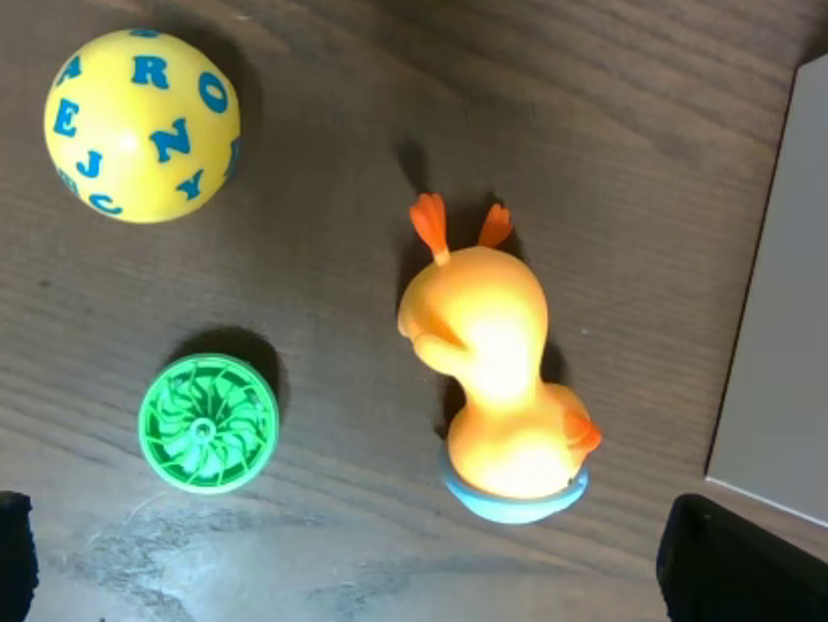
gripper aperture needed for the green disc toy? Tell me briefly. About 2.0 inches across.
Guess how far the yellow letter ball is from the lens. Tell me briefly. About 8.0 inches.
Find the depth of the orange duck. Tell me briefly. About 9.0 inches from the camera.
